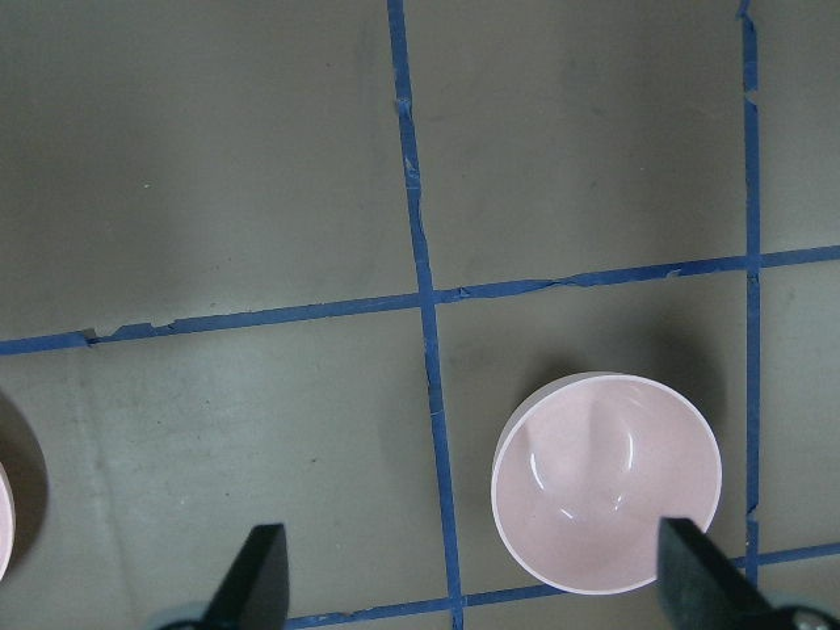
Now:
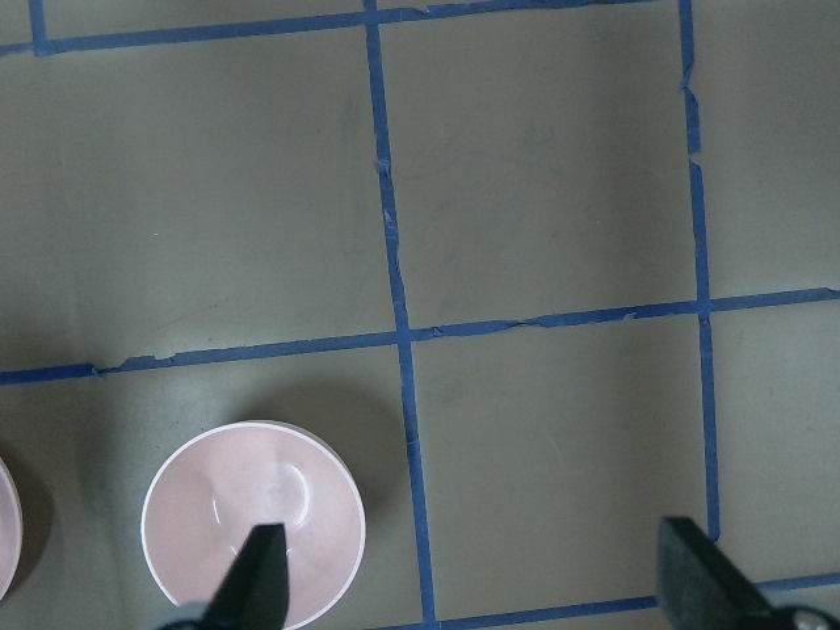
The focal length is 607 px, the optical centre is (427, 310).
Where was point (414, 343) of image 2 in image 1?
[438, 305]
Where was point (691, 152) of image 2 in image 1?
[746, 89]
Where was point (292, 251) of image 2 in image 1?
[301, 204]
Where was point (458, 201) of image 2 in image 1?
[487, 146]
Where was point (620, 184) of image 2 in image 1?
[667, 126]
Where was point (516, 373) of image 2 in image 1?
[549, 337]
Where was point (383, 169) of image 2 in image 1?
[404, 110]
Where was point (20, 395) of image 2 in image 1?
[3, 368]
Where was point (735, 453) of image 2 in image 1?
[779, 418]
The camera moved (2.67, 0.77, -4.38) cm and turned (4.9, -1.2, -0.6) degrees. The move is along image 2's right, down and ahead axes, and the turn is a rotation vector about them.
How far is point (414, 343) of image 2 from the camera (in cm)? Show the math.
In image 1: (438, 305)
Lens distortion: small
With the camera's turn undone = (438, 305) rotated by (-4.9, 1.2, 0.6) degrees = (451, 357)
Parallax in x = 451 − 414 = 37 px
Pixels from centre = 451 − 427 = 24 px
Depth = (focal length × move right − pixels from centre × move ahead) ÷ parallax = (607 × 2.67 − 24 × (-4.38)) ÷ 37 = (1620.69 − (-105.12)) ÷ 37 = 1725.81 ÷ 37 = 46.6 cm
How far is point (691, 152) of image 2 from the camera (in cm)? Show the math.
In image 1: (746, 89)
Lens distortion: small
With the camera's turn undone = (746, 89) rotated by (-4.9, 1.2, 0.6) degrees = (756, 147)
Parallax in x = 756 − 691 = 65 px
Pixels from centre = 756 − 427 = 329 px
Depth = (focal length × move right − pixels from centre × move ahead) ÷ parallax = (607 × 2.67 − 329 × (-4.38)) ÷ 65 = (1620.69 − (-1441.02)) ÷ 65 = 3061.71 ÷ 65 = 47.1 cm
